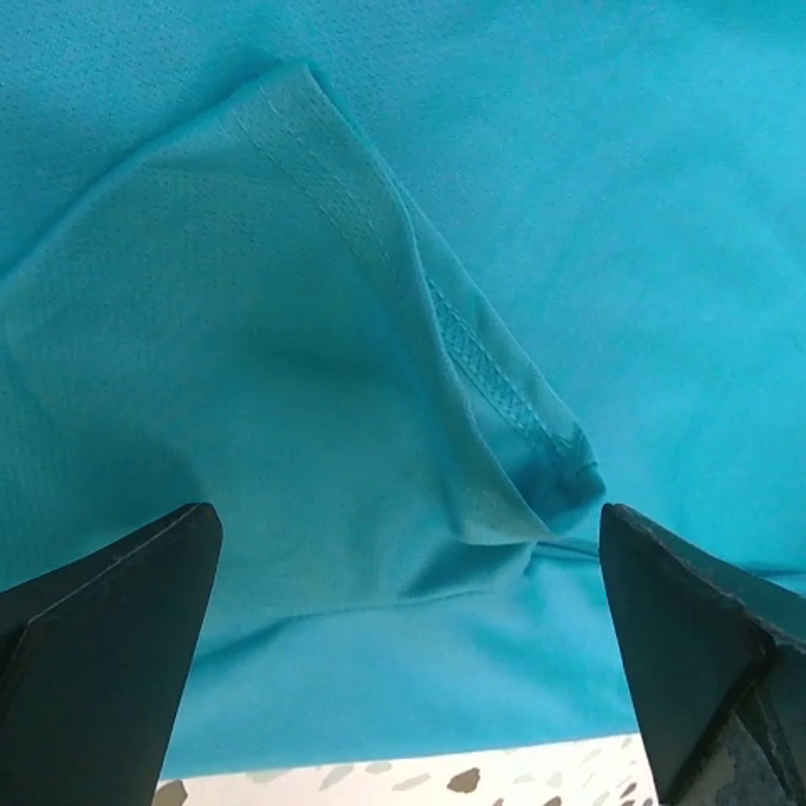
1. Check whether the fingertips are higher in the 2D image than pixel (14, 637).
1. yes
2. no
1. yes
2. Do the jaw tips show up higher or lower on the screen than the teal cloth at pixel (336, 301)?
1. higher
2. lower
2. lower
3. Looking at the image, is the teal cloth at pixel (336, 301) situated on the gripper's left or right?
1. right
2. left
2. left
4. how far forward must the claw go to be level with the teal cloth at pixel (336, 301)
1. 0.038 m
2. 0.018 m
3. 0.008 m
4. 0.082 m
1. 0.038 m
